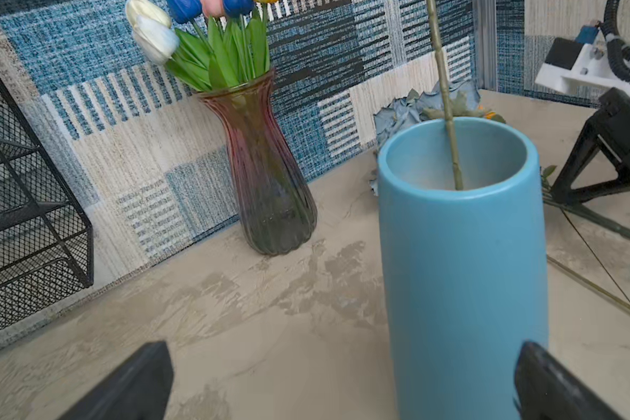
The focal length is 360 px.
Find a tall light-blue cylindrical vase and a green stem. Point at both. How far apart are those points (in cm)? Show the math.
Tall light-blue cylindrical vase: pixel (463, 256), depth ≈ 14.6 cm
Green stem: pixel (456, 172), depth ≈ 19.3 cm
Offset across the image ≈ 3.3 cm
Depth offset = 19.3 − 14.6 = 4.7 cm
Total distance = √(offset across the image² + depth offset²) = √(3.3² + 4.7²) = 5.7 cm
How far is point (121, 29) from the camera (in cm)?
45.2
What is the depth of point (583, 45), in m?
0.340
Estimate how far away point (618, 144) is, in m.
0.295
